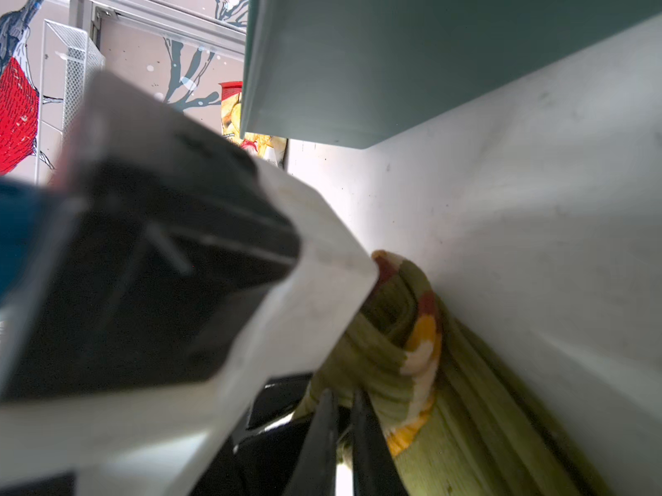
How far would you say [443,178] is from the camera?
117mm

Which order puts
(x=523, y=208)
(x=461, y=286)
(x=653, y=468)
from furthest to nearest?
(x=461, y=286) → (x=523, y=208) → (x=653, y=468)

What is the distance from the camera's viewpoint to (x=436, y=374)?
0.335 ft

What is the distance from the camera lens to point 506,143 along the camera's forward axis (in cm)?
8.8

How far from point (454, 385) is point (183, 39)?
2.453 feet

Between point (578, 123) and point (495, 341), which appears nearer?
point (578, 123)

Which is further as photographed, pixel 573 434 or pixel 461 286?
pixel 461 286

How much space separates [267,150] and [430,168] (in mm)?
384

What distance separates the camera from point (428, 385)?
3.75 inches

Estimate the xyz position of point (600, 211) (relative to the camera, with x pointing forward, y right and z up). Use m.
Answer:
(0.064, 0.065, 0.008)

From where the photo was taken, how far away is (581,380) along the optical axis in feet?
0.225

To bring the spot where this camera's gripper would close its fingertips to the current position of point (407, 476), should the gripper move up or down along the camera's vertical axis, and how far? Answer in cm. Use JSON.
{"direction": "down", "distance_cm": 3.8}

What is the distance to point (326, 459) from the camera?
0.066 metres

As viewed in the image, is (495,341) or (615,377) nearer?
(615,377)

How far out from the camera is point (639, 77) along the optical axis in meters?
0.057

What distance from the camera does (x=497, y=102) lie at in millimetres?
92

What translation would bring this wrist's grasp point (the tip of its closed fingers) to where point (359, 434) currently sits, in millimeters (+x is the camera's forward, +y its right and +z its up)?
(-23, 4, 4)

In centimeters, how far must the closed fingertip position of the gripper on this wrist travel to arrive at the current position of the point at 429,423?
3.7

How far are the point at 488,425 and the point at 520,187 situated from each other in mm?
70

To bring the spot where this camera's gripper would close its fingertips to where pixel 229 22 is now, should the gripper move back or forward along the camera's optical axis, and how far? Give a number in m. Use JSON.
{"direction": "forward", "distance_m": 0.476}

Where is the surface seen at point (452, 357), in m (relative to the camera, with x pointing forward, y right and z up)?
(0.099, 0.044, -0.037)

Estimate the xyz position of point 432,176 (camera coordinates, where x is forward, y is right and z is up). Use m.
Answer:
(0.123, 0.046, 0.030)

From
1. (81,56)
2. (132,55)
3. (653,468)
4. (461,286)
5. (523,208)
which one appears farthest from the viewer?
(132,55)

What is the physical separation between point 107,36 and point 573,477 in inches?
31.98

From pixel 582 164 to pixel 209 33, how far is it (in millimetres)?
714

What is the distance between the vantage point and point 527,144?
0.081 meters
